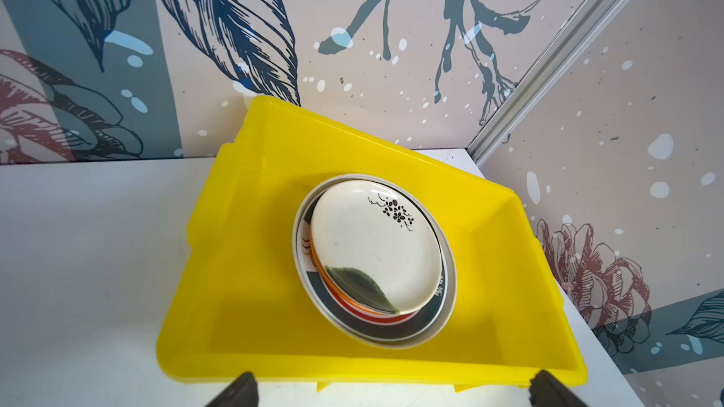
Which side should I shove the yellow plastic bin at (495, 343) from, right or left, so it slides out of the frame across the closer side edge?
left
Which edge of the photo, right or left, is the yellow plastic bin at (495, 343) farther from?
left
